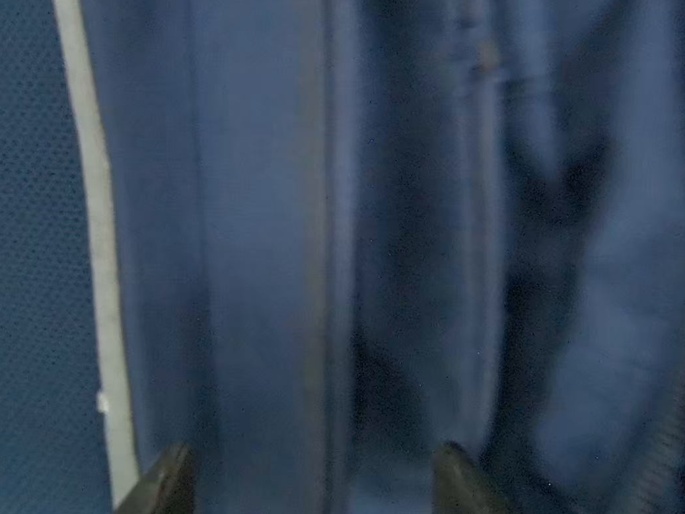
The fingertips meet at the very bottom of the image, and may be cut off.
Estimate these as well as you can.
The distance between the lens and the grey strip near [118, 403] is 10.5 centimeters.
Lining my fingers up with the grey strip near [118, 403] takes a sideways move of 4.3 centimeters to the left.
